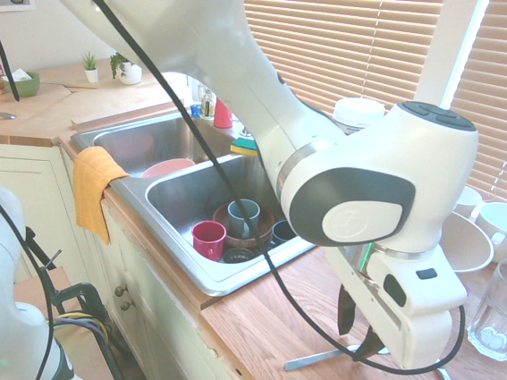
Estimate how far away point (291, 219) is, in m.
0.319
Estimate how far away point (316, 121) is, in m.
0.370
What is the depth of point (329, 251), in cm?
50.6
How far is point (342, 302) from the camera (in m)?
0.499
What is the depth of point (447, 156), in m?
0.292
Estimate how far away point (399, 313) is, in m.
0.356
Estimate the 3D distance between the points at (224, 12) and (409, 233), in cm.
25.7
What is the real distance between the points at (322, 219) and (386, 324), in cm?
17.8
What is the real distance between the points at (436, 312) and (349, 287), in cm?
13.6
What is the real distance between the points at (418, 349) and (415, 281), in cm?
6.7
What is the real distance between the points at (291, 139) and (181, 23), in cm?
17.8
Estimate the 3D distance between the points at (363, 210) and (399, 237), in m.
0.075
